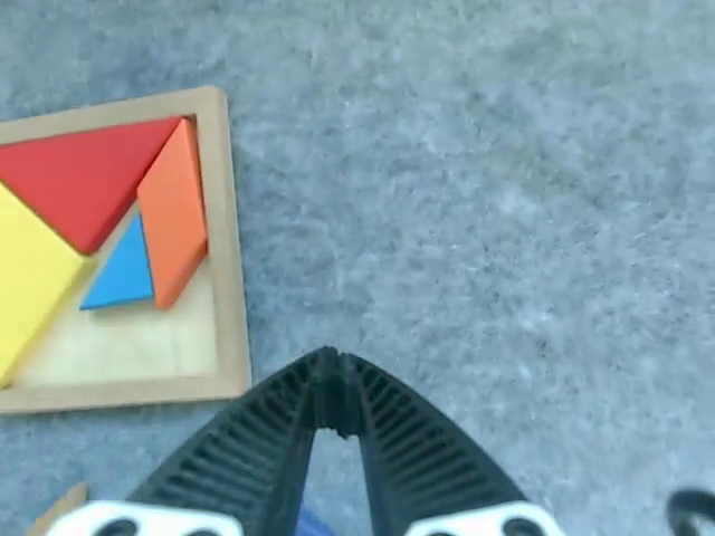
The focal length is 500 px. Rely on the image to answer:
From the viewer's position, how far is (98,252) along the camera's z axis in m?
0.206

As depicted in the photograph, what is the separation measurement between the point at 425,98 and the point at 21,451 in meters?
0.219

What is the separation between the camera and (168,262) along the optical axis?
0.635ft

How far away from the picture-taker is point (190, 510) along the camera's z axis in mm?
76

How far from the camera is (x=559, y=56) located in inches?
7.08

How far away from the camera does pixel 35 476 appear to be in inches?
8.26

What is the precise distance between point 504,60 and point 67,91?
0.587ft

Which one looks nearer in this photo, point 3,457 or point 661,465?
point 661,465

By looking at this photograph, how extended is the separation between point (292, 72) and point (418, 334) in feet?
0.369

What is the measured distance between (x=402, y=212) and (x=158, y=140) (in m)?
0.099

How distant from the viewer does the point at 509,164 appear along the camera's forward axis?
0.595ft

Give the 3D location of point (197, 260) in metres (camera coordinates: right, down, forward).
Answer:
(-0.067, -0.003, 0.197)

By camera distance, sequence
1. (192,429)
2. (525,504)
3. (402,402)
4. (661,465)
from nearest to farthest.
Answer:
(525,504)
(402,402)
(661,465)
(192,429)

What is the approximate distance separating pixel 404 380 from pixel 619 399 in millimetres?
73

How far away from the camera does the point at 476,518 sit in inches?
2.98

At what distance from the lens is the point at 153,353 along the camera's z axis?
0.202m

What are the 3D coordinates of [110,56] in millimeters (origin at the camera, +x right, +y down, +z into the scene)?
(-108, -88, 211)

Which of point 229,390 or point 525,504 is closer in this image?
point 525,504

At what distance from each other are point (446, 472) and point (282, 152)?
14.4cm

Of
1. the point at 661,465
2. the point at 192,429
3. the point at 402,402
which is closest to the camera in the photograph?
the point at 402,402

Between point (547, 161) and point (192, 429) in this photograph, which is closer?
point (547, 161)

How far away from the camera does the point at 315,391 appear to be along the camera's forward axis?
0.110 m

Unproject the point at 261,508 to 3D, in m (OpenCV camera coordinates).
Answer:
(-0.017, 0.037, 0.078)
